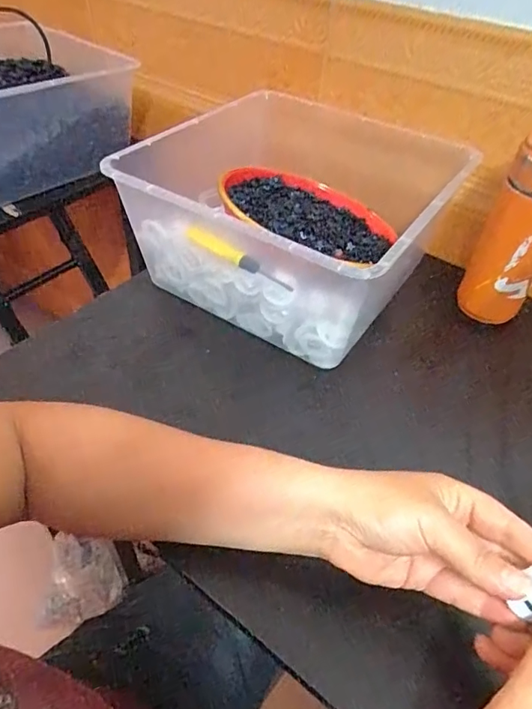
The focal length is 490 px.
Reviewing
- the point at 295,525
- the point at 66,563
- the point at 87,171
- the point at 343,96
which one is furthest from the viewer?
the point at 66,563

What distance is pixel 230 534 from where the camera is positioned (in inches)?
12.71

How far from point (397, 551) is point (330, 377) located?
224 millimetres

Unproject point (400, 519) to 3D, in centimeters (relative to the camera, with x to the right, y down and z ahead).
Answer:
(7.9, 9.7, 29.0)

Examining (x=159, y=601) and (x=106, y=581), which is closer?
(x=159, y=601)

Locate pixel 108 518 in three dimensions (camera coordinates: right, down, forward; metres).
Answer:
(-0.101, 0.104, 0.314)

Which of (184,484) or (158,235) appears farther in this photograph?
(158,235)

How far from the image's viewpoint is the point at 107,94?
2.299ft

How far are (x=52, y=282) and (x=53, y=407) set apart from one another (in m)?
0.592

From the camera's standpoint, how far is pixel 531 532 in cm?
29.4

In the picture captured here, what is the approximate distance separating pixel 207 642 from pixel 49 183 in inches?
24.85

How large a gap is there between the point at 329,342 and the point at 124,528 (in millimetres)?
244

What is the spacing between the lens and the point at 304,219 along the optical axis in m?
0.561

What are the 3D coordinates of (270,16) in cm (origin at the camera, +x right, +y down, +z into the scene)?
(0.6, -52.3, 76.3)

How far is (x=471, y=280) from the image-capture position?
0.541 meters

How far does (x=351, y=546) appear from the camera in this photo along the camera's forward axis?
0.305 meters

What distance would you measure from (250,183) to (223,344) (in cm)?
21.7

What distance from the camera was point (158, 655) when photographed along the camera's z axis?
18.41 inches

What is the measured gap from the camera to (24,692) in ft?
0.723

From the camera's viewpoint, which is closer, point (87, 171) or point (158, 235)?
point (158, 235)

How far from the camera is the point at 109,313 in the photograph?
0.540 meters

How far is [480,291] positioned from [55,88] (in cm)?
57.7

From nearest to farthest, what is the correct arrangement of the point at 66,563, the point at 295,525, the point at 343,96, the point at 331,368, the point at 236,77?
the point at 295,525 < the point at 331,368 < the point at 343,96 < the point at 236,77 < the point at 66,563
